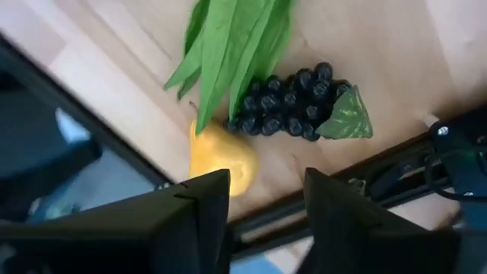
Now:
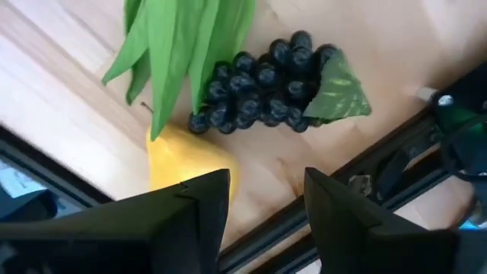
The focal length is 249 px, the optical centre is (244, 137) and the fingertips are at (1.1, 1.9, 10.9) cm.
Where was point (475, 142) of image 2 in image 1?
[466, 167]
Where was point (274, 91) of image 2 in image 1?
[296, 108]
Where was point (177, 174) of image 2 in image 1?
[211, 163]
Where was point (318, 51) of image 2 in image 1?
[335, 85]
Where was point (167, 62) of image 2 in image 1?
[214, 80]
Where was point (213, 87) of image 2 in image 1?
[247, 100]
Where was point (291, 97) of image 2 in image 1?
[307, 118]
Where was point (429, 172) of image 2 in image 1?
[418, 186]
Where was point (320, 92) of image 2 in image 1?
[331, 118]
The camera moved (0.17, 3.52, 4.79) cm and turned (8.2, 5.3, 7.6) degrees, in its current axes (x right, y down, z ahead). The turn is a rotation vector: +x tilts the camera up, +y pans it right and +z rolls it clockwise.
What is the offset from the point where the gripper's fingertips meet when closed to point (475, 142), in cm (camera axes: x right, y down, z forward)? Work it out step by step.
In image 1: (466, 167)
Lens distortion: small
Without the rotation = (466, 167) rotated by (-8.2, -5.3, -7.6) degrees = (435, 173)
Shift in x = 435 - 475 = -40 px
Pixels from centre = 435 - 244 = 191 px
Depth = (focal length × move right - pixels from centre × move ahead) / shift = (249 × 0.17 - 191 × 4.79) / (-40) = (42.33 - 914.89) / (-40) = -872.56 / (-40) = 21.8 cm
Right of the camera ≈ 20.5 cm
Down from the camera ≈ 0.4 cm
Offset = (right, down, depth) - fingertips = (20.5, 0.4, 21.8) - (1.1, 1.9, 10.9) = (19.4, -1.5, 10.9) cm
Between the fingers? no
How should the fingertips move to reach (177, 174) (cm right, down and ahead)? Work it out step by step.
In image 1: (211, 163)
Lens distortion: small
Without the rotation = (211, 163) rotated by (-8.2, -5.3, -7.6) degrees = (192, 206)
Shift in y = 206 - 174 = 32 px
Pixels from centre = 206 - 137 = 69 px
Depth = (focal length × move down - pixels from centre × move ahead) / shift = (249 × 3.52 - 69 × 4.79) / 32 = (876.48 - 330.51) / 32 = 545.97 / 32 = 17.1 cm
Right of the camera = (x - centre x) × depth / focal length = (177 - 244) × 17.1 / 249 = -4.6 cm
Down from the camera = (y - centre y) × depth / focal length = (174 - 137) × 17.1 / 249 = 2.5 cm
Offset = (right, down, depth) - fingertips = (-4.6, 2.5, 17.1) - (1.1, 1.9, 10.9) = (-5.7, 0.6, 6.2) cm
Between the fingers? no
